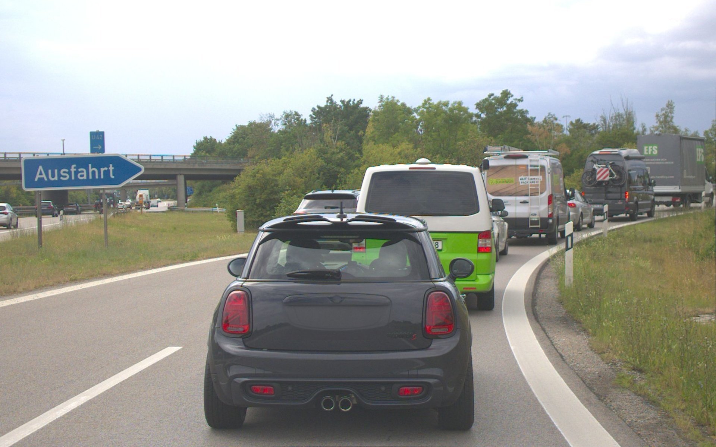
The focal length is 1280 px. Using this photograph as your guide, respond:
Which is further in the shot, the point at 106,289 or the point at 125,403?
the point at 106,289

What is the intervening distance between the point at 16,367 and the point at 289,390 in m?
4.57

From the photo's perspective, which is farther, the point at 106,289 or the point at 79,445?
the point at 106,289

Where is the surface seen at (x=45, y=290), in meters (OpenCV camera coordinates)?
(-4.76, 1.10, 19.61)

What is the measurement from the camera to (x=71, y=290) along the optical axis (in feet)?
64.8

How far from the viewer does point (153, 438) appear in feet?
26.7

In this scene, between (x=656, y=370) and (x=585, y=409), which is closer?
(x=585, y=409)

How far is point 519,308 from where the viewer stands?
56.5ft

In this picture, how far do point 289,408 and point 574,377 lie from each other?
384 cm

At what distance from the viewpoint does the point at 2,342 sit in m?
13.2

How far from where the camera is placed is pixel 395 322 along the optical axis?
7.92 metres

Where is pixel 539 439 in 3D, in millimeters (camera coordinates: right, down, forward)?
(1175, 1402, 8153)

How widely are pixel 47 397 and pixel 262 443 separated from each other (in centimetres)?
263

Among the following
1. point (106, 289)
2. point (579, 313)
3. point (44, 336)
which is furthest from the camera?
point (106, 289)

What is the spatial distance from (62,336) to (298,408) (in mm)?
6641

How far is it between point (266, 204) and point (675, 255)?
131 ft

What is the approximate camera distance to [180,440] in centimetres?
805

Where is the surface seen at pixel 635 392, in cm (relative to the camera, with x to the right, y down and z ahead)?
(230, 141, 1051)

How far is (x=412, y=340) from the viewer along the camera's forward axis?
7.82 m

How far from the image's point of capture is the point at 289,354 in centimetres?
786

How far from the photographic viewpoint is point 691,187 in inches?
2366

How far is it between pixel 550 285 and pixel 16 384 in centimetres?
1301

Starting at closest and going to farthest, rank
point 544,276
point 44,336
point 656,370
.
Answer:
point 656,370
point 44,336
point 544,276
